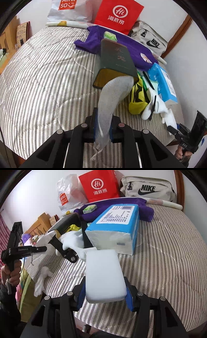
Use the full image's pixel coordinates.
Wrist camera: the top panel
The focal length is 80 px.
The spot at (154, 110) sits 144 mm from the camera.
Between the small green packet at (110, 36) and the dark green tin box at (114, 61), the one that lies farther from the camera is the small green packet.
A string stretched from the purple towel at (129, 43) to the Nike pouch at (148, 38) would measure 189 mm.
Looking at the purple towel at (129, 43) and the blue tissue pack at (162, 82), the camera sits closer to the blue tissue pack.
